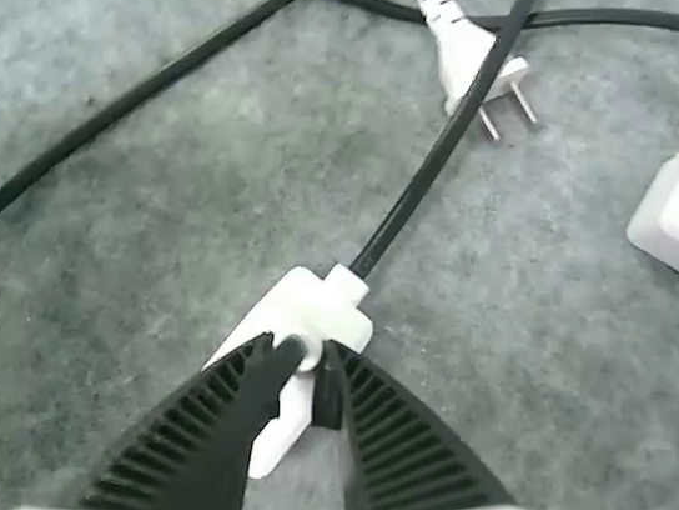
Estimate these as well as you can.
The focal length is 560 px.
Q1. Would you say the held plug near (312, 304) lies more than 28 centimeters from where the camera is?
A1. Nope.

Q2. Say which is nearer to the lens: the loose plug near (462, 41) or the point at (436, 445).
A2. point at (436, 445)

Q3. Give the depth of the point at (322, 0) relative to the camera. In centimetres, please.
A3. 16.6

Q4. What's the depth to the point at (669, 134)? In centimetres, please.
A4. 16.4

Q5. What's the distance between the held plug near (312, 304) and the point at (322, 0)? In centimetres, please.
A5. 9.1

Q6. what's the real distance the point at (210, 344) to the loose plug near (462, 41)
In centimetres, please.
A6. 11.2

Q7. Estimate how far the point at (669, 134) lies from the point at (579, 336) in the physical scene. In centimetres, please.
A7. 6.4

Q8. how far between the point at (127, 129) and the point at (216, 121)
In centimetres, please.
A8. 2.6

